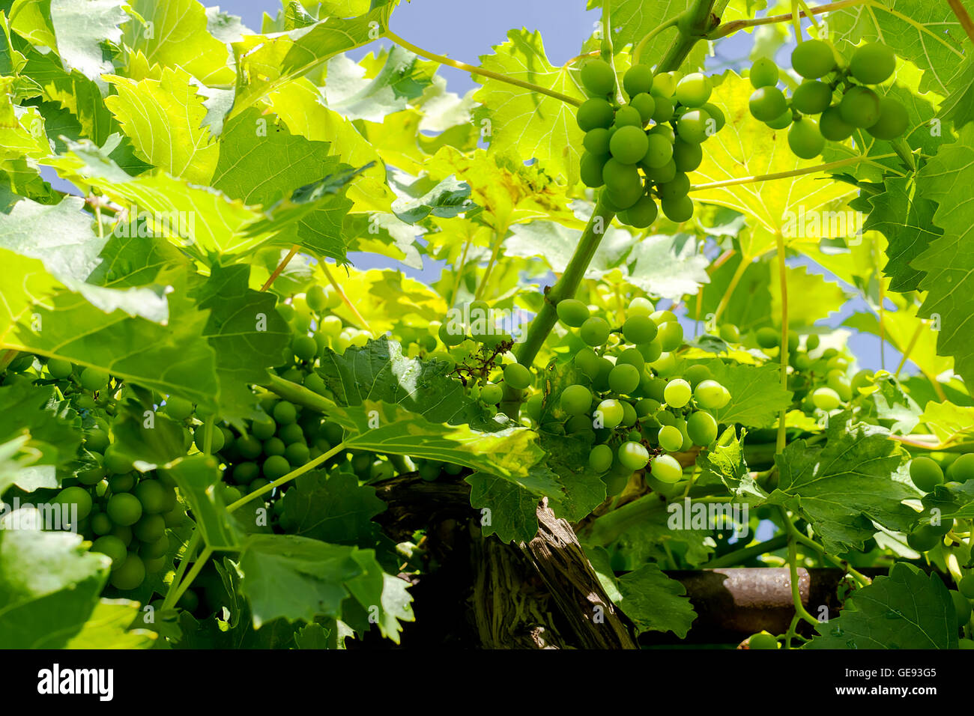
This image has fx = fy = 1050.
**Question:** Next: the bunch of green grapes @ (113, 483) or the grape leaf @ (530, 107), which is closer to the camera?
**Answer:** bunch of green grapes

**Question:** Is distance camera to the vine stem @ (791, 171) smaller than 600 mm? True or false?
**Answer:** true

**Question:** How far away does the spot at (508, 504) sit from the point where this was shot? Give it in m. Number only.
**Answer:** 0.385

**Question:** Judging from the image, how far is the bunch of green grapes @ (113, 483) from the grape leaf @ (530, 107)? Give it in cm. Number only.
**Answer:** 24.7

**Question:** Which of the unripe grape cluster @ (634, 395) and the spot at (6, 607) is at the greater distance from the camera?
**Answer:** unripe grape cluster @ (634, 395)

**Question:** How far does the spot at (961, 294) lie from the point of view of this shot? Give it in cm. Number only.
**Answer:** 38.8

